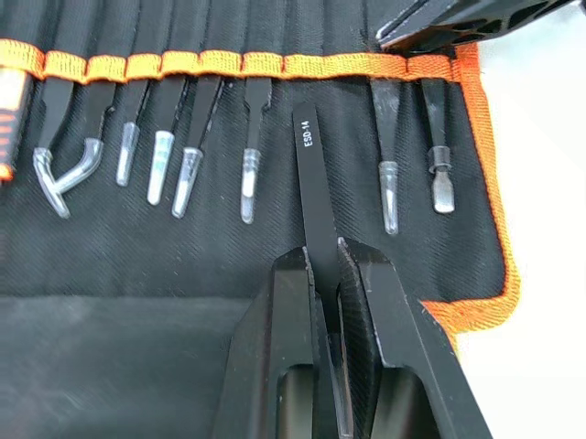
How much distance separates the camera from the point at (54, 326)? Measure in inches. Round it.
4in
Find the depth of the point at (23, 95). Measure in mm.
129mm
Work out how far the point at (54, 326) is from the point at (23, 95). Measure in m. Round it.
0.08m
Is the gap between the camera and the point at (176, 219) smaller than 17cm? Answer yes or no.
Yes
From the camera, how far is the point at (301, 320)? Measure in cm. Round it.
6cm
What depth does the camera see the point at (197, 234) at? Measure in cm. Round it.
12cm
